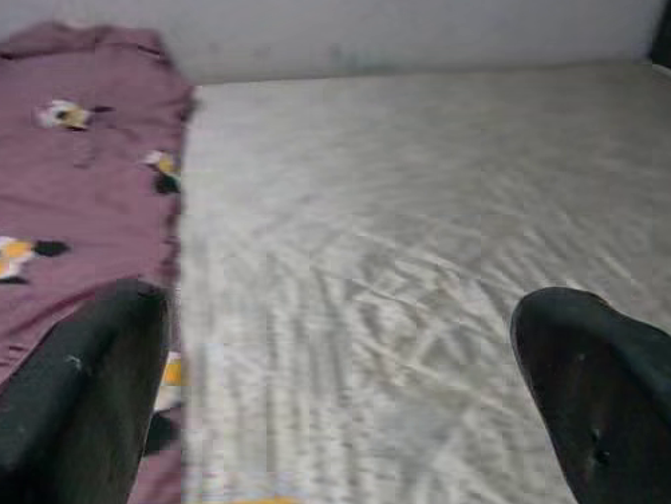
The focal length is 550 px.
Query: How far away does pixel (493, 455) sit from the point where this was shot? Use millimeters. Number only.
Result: 485
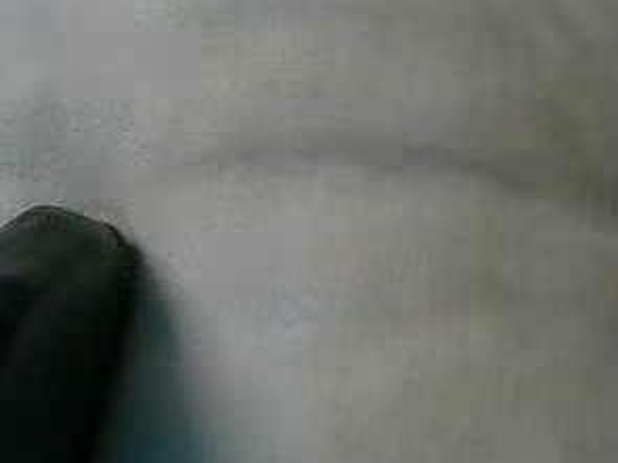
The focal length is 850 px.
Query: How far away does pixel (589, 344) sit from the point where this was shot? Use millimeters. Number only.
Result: 90
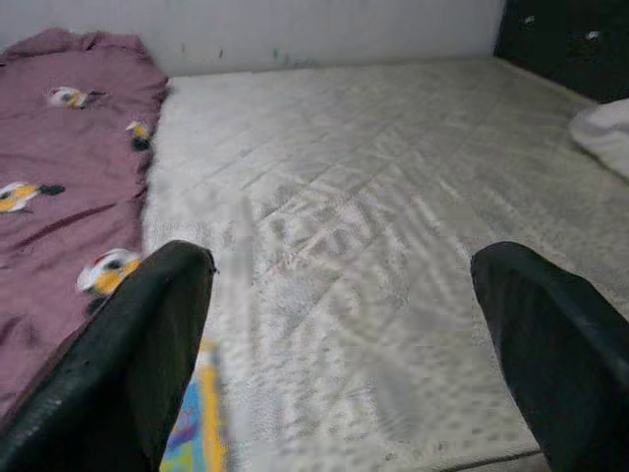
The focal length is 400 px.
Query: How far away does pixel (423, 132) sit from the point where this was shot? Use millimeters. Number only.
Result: 986
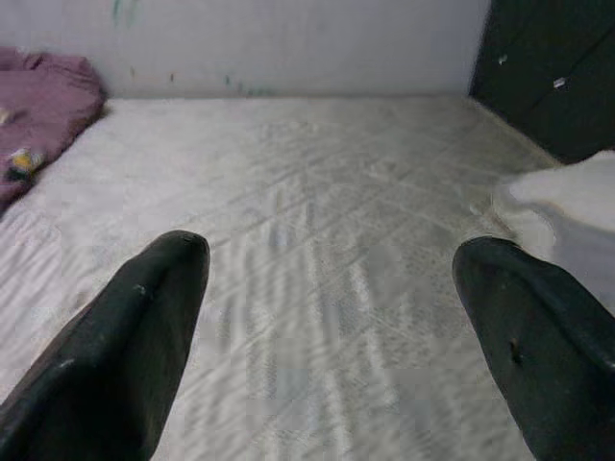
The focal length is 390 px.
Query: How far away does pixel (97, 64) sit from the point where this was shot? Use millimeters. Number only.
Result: 1230
